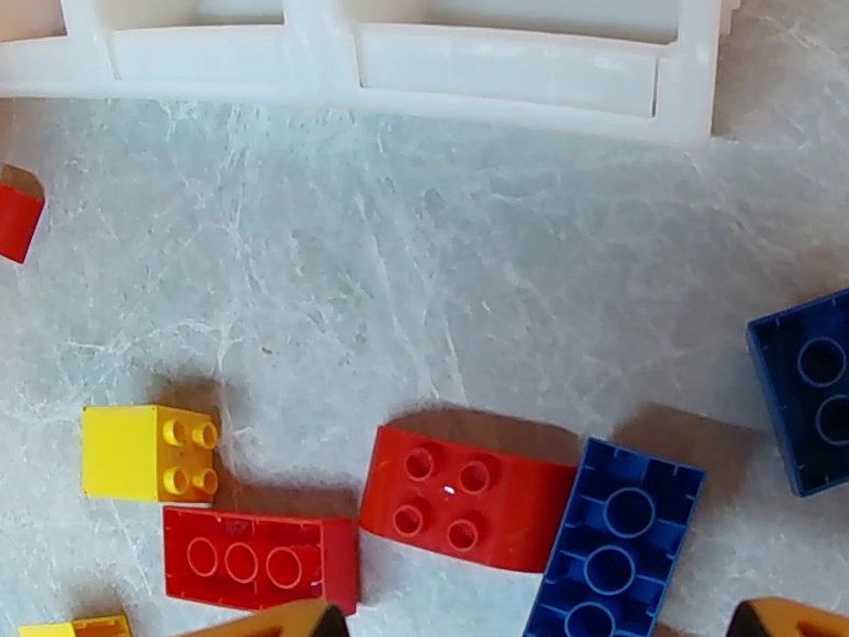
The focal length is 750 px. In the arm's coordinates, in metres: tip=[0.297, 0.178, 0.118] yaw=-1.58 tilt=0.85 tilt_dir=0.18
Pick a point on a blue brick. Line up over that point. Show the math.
Blue brick: pixel (611, 562)
Going straight down, the gripper lands at: (610, 562)
Offset right in the picture ≈ 0.000 m
Offset up in the picture ≈ 0.000 m
Picture right, in the arm's axes = (cos(yaw), sin(yaw)) = (cos(-1.58), sin(-1.58)) = (-0.009, -1.000)
Picture up, in the arm's axes = (-sin(yaw), cos(yaw)) = (1.000, -0.009)
Move = offset right × picture right + offset up × picture up = 0.000 × (-0.009, -1.000) + 0.000 × (1.000, -0.009) = (0.000, 0.000) m
Goal = tip + move = (0.297, 0.178) + (0.000, 0.000) = (0.297, 0.178) m
Length of the move = √(0.000² + 0.000²) = 0.000 m
Already lined up (within 0.02 m)? 0.000 < 0.02, so yes
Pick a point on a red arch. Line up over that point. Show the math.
Red arch: pixel (462, 497)
Going straight down, the gripper lands at: (610, 562)
Offset right in the picture ≈ -0.040 m
Offset up in the picture ≈ 0.019 m
Picture right, in the arm's axes = (cos(yaw), sin(yaw)) = (cos(-1.58), sin(-1.58)) = (-0.009, -1.000)
Picture up, in the arm's axes = (-sin(yaw), cos(yaw)) = (1.000, -0.009)
Move = offset right × picture right + offset up × picture up = -0.040 × (-0.009, -1.000) + 0.019 × (1.000, -0.009) = (0.019, 0.040) m
Goal = tip + move = (0.297, 0.178) + (0.019, 0.040) = (0.316, 0.218) m
Length of the move = √(0.019² + 0.040²) = 0.044 m
Already lined up (within 0.02 m)? 0.044 ≥ 0.02, so no
